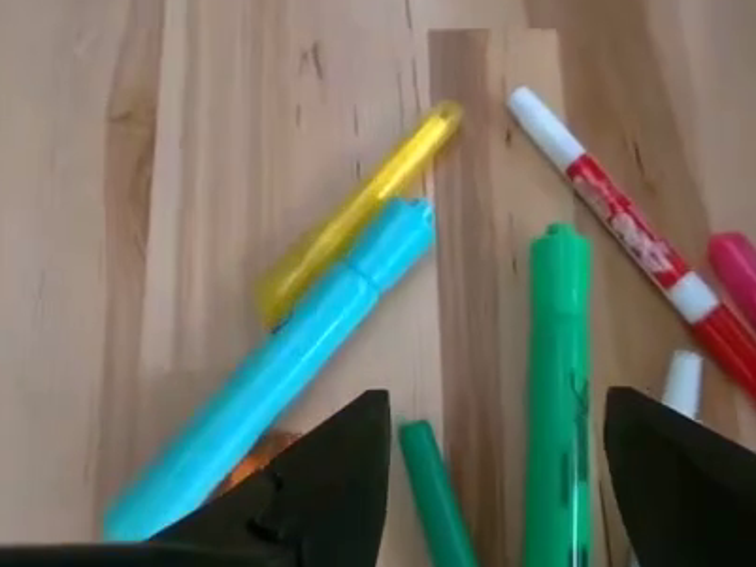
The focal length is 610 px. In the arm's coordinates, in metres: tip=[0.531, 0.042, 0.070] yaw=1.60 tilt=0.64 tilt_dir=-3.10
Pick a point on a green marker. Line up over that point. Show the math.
Green marker: pixel (558, 421)
Going straight down, the gripper lands at: (485, 439)
Error right in the image ≈ 0.019 m
Error up in the image ≈ 0.003 m
Image right, in the arm's axes = (cos(yaw), sin(yaw)) = (cos(1.60), sin(1.60)) = (-0.029, 1.000)
Image up, in the arm's axes = (-sin(yaw), cos(yaw)) = (-1.000, -0.029)
Move = error right · image right + error up · image up = 0.019 · (-0.029, 1.000) + 0.003 · (-1.000, -0.029) = (-0.004, 0.019) m
Goal = tip + move = (0.531, 0.042) + (-0.004, 0.019) = (0.527, 0.061) m
Distance to move = √((-0.004)² + 0.019²) = 0.019 m
Lined up to begin with (within 0.02 m)? 0.019 < 0.02, so yes
